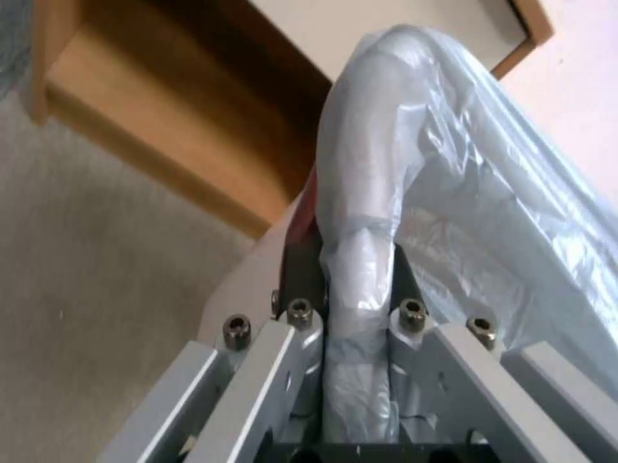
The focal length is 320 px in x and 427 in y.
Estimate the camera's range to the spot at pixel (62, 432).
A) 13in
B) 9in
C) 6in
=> A
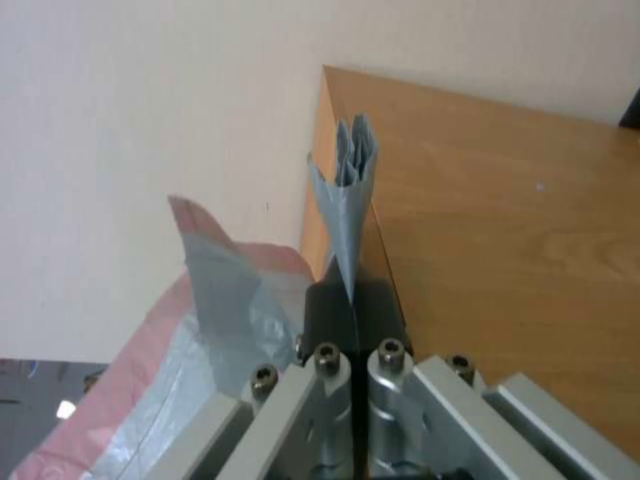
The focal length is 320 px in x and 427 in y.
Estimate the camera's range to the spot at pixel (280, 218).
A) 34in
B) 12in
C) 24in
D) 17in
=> D
